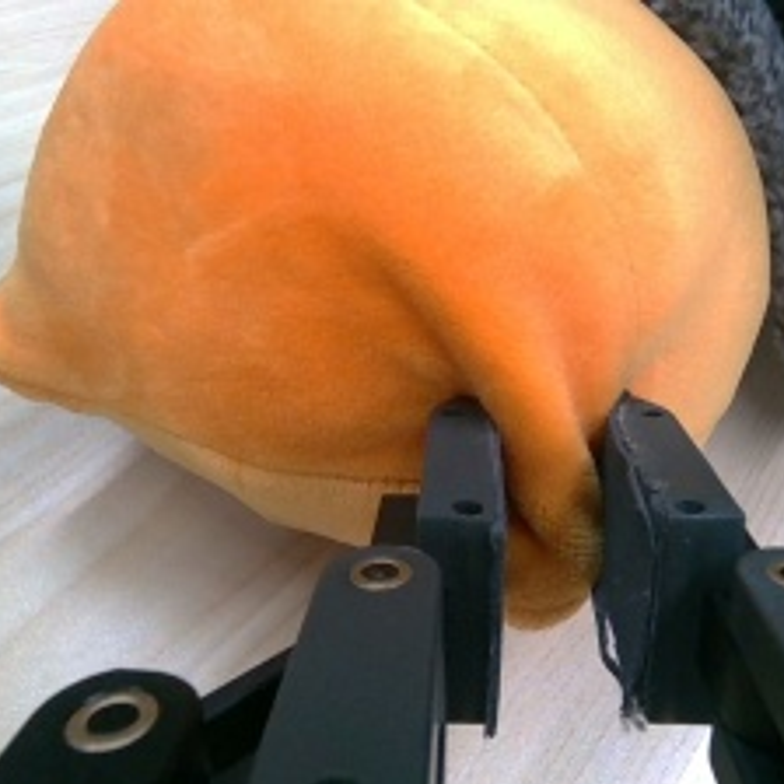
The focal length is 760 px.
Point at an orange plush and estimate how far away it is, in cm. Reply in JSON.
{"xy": [390, 204], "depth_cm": 8.3}
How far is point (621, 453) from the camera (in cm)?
8.8
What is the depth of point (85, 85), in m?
0.094
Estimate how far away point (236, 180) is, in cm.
8.7
